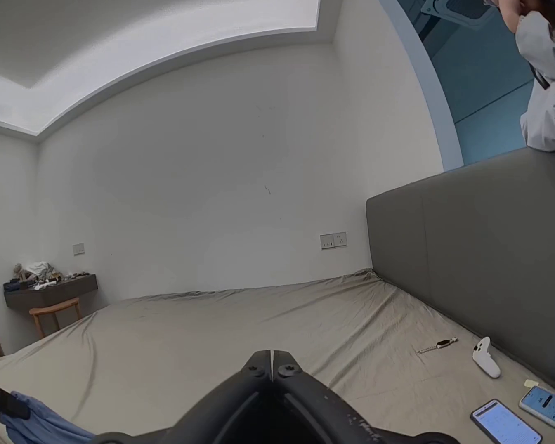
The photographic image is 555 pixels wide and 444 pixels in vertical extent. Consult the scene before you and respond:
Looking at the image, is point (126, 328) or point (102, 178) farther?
point (102, 178)

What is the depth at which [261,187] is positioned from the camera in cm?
157.3

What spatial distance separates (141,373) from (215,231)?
1.11 metres

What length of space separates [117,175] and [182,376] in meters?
1.74

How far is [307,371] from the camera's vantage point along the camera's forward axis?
532mm

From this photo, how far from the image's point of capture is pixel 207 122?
1.61m

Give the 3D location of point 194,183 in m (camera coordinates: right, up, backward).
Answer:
(-0.586, 0.284, -1.597)

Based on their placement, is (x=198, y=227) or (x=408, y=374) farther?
(x=198, y=227)

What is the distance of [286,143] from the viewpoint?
5.164 ft

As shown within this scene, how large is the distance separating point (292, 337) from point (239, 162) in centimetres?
120.6

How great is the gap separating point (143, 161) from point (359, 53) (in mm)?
1702

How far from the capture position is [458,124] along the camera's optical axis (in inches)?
162.94

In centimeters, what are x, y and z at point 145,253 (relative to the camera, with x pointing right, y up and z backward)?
(-101.4, -21.9, -160.6)

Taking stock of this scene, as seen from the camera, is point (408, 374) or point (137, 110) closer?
point (408, 374)

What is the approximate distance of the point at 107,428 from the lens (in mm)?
293

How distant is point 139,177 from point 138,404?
64.47 inches

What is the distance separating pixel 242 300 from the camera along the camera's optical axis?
1285mm

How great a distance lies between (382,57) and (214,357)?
1.50 metres

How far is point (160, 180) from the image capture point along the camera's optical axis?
1.61m

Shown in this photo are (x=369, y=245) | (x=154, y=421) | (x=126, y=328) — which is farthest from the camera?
(x=369, y=245)

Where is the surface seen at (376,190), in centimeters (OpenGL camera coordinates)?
(62.0, 20.7, -139.1)

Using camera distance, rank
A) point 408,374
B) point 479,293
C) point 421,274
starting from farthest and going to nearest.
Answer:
point 421,274, point 479,293, point 408,374

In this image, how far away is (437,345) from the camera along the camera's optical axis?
500 mm
